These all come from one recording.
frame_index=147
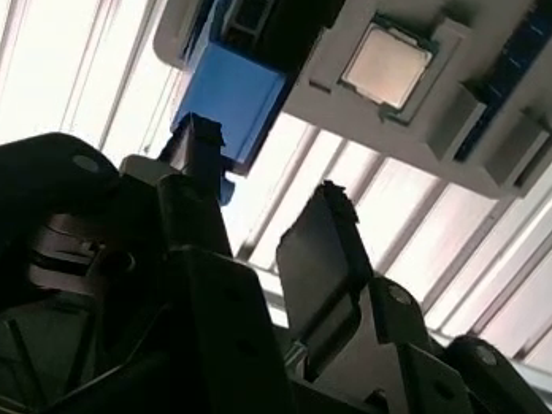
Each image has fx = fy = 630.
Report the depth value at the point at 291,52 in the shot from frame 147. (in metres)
about 0.158 m

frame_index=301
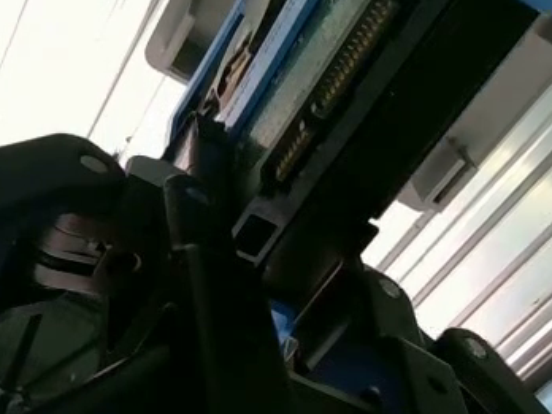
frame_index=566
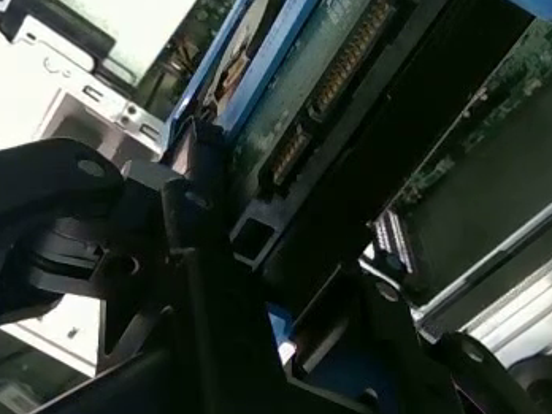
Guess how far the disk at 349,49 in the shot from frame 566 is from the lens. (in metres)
about 0.114 m

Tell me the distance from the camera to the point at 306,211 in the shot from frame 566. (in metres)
about 0.123 m

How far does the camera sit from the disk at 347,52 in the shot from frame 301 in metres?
about 0.112 m

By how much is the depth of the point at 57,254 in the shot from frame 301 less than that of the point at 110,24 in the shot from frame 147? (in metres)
0.201 m

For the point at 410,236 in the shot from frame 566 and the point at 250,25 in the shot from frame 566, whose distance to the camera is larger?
the point at 410,236 in the shot from frame 566

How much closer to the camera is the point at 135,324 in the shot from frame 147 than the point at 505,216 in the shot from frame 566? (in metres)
0.314 m

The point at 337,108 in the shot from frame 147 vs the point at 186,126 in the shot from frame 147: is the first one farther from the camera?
yes

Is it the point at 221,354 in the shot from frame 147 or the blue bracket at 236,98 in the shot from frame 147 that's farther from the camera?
the blue bracket at 236,98 in the shot from frame 147

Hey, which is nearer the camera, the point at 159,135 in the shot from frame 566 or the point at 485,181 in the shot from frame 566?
the point at 159,135 in the shot from frame 566

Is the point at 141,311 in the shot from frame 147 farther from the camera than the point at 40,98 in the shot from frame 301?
no

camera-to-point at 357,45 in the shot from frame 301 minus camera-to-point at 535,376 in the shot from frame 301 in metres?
about -0.401 m

